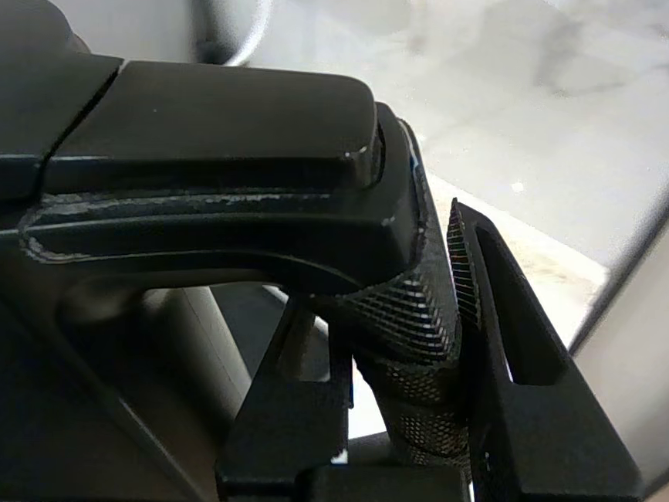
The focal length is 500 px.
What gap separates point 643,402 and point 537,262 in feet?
0.594

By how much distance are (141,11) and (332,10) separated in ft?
0.717

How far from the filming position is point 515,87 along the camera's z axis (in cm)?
41.1

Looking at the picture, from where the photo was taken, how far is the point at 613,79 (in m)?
0.351

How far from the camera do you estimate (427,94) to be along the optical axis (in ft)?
1.590

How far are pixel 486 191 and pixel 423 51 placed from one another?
15.0 centimetres

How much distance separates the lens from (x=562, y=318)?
0.479 meters

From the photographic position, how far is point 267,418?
7.7 cm

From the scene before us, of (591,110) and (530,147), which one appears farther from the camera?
(530,147)

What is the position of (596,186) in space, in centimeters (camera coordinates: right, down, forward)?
(22.1, -5.4, 40.3)

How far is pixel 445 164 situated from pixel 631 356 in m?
0.262

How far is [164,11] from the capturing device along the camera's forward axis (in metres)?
0.581

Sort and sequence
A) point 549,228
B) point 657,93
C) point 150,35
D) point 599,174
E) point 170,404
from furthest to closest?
point 150,35 > point 549,228 > point 599,174 > point 657,93 > point 170,404

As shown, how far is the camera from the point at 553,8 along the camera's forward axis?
1.163ft

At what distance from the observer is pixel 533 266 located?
19.01 inches

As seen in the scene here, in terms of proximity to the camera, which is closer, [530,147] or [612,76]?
[612,76]

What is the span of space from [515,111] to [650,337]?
0.787 ft

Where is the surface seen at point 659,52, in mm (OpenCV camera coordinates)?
(221, -135, 319)

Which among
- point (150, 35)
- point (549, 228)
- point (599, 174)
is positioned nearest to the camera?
point (599, 174)

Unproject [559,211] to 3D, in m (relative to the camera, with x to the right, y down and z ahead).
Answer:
(0.206, -0.036, 0.441)

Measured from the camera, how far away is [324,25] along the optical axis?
53.2 centimetres

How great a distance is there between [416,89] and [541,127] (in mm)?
135

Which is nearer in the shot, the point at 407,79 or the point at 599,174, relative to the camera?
the point at 599,174
